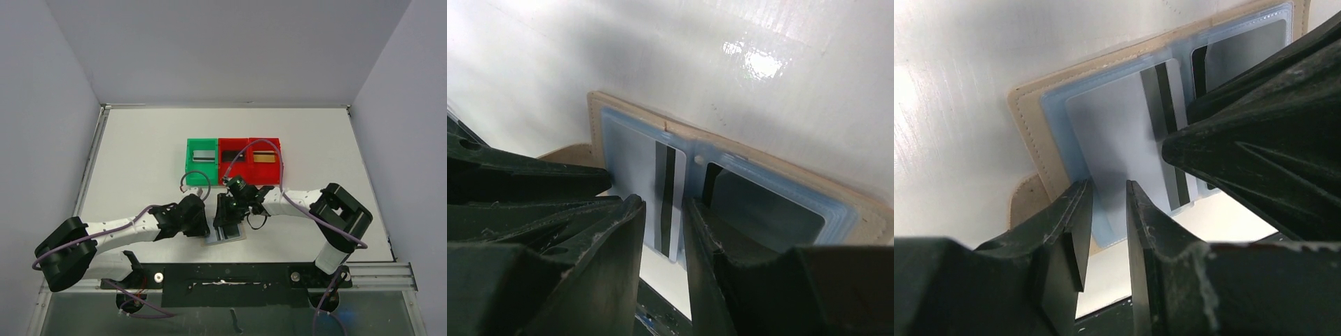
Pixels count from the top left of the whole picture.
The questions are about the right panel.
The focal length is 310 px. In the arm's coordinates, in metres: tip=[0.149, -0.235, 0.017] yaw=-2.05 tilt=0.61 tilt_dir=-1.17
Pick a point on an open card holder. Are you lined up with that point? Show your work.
Open card holder: at (1025, 115)
Where the gripper would land if lowered vertically: (1103, 177)
Error right in the picture ~ -0.034 m
Error up in the picture ~ 0.037 m
Picture right, in the arm's axes = (cos(yaw), sin(yaw)) = (cos(-2.05), sin(-2.05)) = (-0.461, -0.887)
Picture up, in the arm's axes = (-sin(yaw), cos(yaw)) = (0.887, -0.461)
Move = error right * picture right + error up * picture up = -0.034 * (-0.461, -0.887) + 0.037 * (0.887, -0.461) = (0.048, 0.013) m
Target = tip + move = (0.149, -0.235) + (0.048, 0.013) = (0.197, -0.222) m
Distance to move = sqrt(0.048**2 + 0.013**2) = 0.050 m
Lined up (within 0.02 m)? 0.050 >= 0.02, so no
